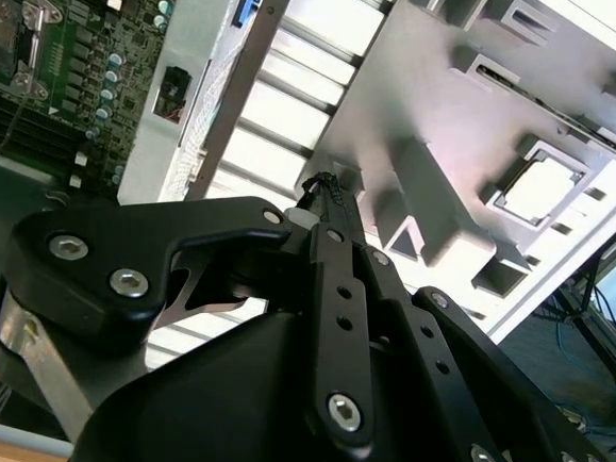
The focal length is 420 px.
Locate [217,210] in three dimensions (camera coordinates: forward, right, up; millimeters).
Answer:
(108, -23, 5)

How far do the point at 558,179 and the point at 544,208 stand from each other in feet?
0.085

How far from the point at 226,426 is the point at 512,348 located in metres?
1.798

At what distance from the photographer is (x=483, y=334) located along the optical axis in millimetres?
114

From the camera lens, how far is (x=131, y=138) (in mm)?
315

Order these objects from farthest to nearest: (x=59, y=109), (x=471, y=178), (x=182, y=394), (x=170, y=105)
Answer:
1. (x=471, y=178)
2. (x=59, y=109)
3. (x=170, y=105)
4. (x=182, y=394)

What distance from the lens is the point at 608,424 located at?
75.52 inches

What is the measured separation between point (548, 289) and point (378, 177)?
0.222 metres

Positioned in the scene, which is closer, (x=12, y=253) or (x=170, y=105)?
(x=12, y=253)

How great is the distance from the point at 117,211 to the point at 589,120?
35.4cm

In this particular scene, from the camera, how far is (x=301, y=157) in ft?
1.135

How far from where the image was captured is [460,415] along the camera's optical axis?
0.075 meters

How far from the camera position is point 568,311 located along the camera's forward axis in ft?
3.667

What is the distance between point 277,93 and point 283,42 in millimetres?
36

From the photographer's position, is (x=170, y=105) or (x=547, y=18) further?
(x=547, y=18)

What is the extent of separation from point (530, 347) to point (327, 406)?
1822 millimetres

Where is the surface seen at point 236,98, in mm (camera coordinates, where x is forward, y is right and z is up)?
(303, -52, 96)

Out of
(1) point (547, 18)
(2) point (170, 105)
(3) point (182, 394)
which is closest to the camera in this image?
(3) point (182, 394)

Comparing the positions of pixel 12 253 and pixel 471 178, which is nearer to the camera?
pixel 12 253

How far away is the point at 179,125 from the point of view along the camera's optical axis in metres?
0.157

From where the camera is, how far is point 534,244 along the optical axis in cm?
39.4

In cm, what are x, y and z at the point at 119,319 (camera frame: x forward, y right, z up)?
(6.9, -3.1, -1.5)

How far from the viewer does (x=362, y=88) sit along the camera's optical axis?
31.3 centimetres
